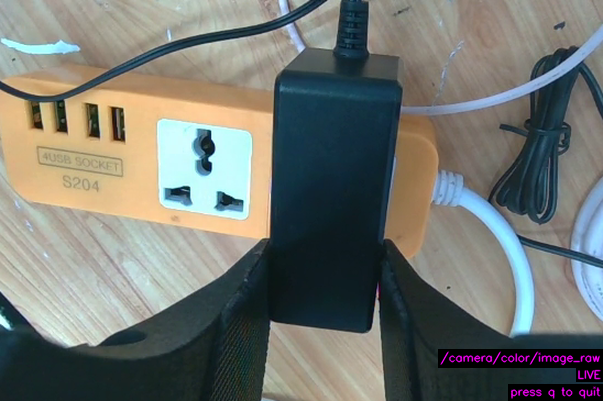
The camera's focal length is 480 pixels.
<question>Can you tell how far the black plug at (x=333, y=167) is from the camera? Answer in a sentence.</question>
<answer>Its depth is about 11.5 centimeters.</answer>
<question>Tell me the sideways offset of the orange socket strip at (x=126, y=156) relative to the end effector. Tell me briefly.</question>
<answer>About 7.3 centimeters left.</answer>
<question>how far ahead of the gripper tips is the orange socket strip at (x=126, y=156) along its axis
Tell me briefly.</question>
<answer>Estimated 3.6 centimeters.</answer>
